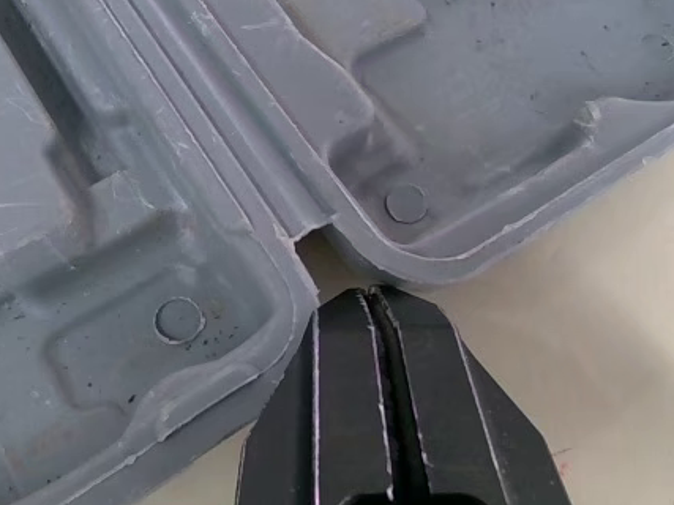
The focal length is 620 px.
1. How far is the spot at pixel <74, 114> from me, looking through this camera?
About 0.115 metres.
2. How far is the spot at pixel <406, 202> from me, looking through this camera?
About 0.112 metres.
3. How far is the spot at pixel <18, 265> from me, looking through this camera?
About 0.096 metres.
